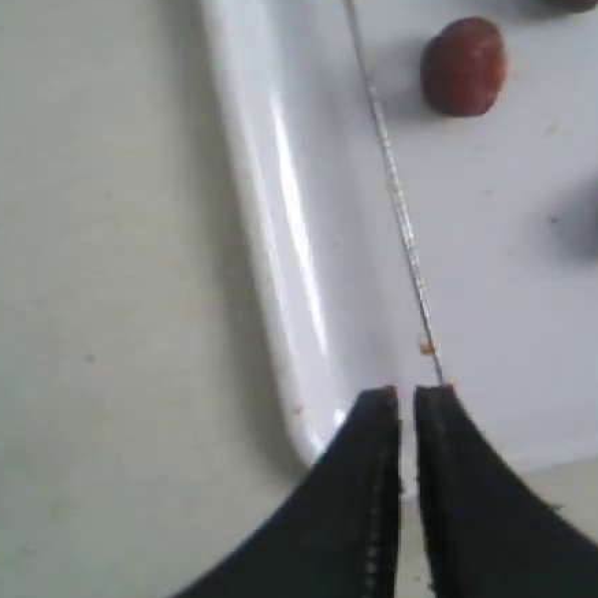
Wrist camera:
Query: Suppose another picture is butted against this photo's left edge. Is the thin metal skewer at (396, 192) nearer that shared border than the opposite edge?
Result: no
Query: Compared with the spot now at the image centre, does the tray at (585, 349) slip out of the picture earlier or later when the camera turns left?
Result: earlier
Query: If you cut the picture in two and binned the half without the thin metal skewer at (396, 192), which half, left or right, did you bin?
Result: left
